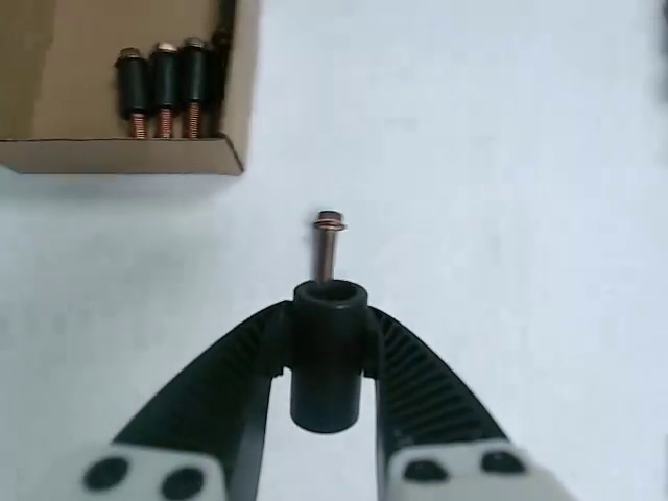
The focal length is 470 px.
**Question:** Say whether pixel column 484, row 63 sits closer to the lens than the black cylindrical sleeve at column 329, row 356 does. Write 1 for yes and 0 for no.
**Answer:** 0

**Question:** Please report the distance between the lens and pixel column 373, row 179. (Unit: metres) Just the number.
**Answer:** 0.289

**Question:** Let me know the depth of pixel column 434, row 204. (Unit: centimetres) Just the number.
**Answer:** 28.4

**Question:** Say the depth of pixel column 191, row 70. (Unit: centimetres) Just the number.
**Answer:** 29.2

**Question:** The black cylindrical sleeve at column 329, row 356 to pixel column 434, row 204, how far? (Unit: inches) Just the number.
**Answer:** 7.2

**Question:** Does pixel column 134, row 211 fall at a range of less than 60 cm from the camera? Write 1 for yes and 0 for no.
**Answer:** 1

